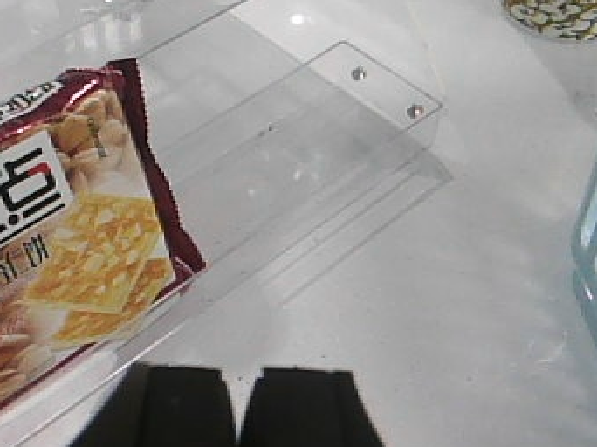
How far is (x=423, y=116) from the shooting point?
516mm

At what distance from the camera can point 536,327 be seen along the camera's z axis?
16.87 inches

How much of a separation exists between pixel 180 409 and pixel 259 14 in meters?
0.51

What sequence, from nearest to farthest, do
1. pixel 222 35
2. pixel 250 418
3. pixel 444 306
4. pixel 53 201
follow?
pixel 250 418
pixel 53 201
pixel 444 306
pixel 222 35

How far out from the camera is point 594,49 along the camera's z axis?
22.54 inches

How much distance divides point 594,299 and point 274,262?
15.6cm

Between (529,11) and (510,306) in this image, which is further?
(529,11)

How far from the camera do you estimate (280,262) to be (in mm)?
446

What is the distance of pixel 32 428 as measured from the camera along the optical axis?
0.37 metres

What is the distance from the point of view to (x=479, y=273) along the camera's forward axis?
17.64 inches

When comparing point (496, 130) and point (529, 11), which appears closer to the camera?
point (496, 130)

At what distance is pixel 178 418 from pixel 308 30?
0.50 meters

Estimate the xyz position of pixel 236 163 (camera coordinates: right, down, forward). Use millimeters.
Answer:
(-36, -35, 490)

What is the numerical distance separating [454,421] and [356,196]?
141mm

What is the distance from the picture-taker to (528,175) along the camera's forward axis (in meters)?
0.50

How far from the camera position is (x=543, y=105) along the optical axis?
535mm

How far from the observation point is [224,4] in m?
0.42

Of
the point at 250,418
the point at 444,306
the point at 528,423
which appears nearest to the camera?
the point at 250,418

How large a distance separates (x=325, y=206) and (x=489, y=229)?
88 mm

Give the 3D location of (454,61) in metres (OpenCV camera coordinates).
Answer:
(0.100, -0.103, 0.559)

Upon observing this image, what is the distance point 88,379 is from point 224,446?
311 mm

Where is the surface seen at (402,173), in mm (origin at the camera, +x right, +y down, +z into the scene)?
(59, -28, 492)

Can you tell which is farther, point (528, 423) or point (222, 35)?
point (222, 35)
